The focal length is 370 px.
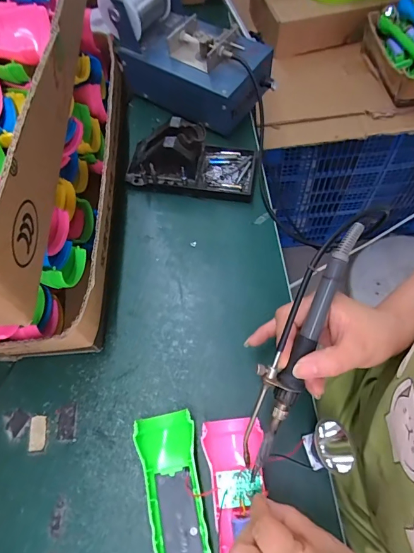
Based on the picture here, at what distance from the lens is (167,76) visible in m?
0.460

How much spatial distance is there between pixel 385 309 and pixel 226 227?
203 millimetres

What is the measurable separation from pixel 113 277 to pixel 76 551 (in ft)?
0.805

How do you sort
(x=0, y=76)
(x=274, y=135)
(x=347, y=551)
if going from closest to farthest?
(x=347, y=551) < (x=0, y=76) < (x=274, y=135)

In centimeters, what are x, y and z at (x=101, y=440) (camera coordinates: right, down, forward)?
(-9.7, 15.1, 34.5)

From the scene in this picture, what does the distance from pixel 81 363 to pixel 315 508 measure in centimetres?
25.0

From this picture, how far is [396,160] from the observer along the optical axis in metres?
0.881

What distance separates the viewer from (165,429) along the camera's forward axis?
13.44 inches

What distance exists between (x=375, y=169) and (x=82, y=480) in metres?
0.902

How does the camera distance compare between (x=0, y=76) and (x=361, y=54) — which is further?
(x=361, y=54)

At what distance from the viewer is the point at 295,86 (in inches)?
33.89

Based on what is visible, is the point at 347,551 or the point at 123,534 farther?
the point at 123,534

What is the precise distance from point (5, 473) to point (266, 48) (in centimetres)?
54.3

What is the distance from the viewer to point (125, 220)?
443mm

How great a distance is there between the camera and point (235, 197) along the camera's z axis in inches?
17.47

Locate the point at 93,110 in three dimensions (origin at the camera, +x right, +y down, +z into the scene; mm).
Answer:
(-138, -202, 434)

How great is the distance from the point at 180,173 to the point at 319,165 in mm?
556

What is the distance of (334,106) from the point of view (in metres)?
0.870

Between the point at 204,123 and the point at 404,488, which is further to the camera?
the point at 204,123

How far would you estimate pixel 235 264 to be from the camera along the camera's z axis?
418 mm

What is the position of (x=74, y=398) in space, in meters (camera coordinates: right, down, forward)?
(-0.129, 0.118, 0.360)

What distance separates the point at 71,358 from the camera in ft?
1.244

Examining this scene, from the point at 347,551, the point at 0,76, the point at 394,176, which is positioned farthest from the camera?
the point at 394,176
